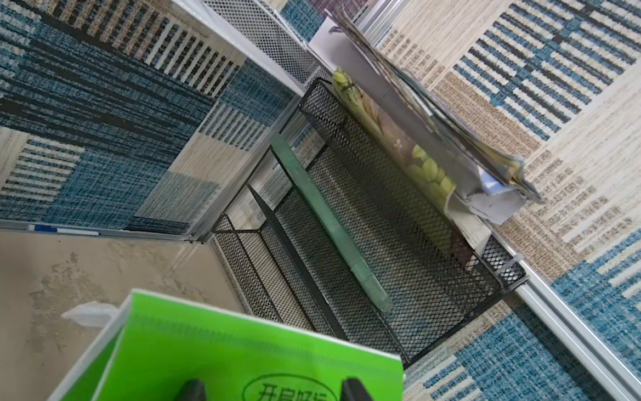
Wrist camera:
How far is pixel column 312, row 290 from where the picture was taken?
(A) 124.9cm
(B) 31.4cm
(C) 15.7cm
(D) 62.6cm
(D) 62.6cm
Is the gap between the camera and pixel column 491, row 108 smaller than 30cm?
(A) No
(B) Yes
(A) No
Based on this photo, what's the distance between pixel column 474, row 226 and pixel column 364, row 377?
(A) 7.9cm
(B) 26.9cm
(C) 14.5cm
(B) 26.9cm
